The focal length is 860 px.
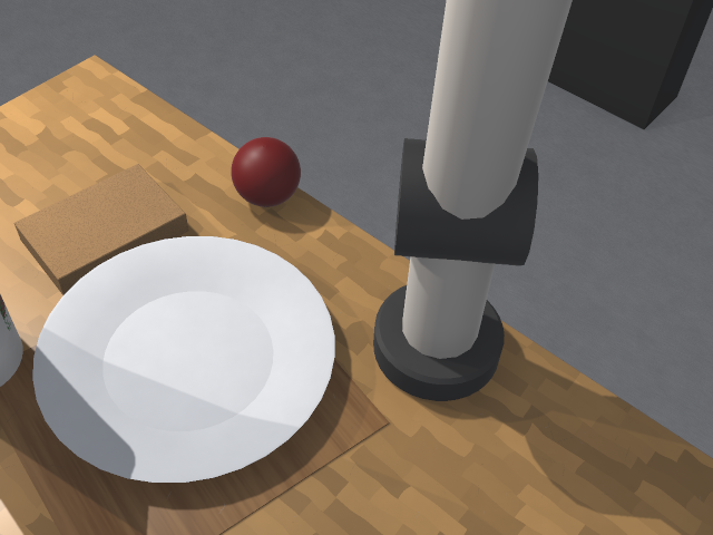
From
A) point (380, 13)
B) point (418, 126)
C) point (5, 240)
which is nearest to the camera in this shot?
point (5, 240)

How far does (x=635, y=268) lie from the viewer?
6.781 feet

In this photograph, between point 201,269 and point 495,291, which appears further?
point 495,291

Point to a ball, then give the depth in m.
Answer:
[265, 172], 0.867 m

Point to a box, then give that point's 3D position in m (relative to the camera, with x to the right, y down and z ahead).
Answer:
[100,225], at (-0.256, -0.042, 0.859)

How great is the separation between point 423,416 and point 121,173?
0.41 m

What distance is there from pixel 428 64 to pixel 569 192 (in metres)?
0.63

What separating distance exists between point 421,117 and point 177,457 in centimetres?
181.8

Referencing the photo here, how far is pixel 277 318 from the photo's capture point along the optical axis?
0.81m

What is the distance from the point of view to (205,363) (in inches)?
30.82

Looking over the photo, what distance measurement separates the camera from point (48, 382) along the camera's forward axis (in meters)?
0.75

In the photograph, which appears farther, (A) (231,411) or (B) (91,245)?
(B) (91,245)

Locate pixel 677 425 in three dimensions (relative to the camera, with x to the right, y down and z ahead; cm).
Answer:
(67.2, 32.9, 178.9)

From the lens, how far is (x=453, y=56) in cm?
49.8

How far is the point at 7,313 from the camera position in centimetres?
75.2

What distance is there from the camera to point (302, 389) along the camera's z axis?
0.76 metres

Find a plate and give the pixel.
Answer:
(184,359)

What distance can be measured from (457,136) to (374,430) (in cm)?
30.7

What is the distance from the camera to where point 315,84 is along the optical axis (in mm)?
2483

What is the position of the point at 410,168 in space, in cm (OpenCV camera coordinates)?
(3.9, -7.1, 61.9)
